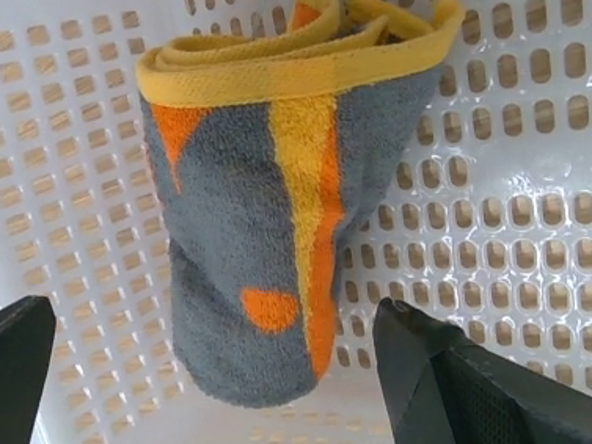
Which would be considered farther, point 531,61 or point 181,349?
point 181,349

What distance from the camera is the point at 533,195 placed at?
0.22m

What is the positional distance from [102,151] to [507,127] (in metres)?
0.15

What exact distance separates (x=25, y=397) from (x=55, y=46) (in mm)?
145

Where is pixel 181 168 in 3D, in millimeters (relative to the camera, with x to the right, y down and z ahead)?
(-36, -17, 188)

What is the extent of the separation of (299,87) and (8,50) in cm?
11.2

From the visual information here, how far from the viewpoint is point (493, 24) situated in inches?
8.25

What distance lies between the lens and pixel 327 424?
268mm

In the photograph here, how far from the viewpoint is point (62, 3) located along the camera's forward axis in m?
0.22

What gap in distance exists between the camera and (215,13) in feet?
0.81

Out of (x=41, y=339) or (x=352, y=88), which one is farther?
(x=352, y=88)

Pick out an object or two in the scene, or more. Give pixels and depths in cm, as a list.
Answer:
- white perforated basket (18, 157): 21.3 cm

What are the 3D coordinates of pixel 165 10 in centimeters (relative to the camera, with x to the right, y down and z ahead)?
(-5.4, -8.8, 25.3)

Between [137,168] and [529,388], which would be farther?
[137,168]

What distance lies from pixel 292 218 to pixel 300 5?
0.08m

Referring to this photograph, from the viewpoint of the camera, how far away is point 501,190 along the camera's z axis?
0.741 ft

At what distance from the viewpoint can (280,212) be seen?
0.19 meters

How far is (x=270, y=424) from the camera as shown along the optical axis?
27.2 centimetres
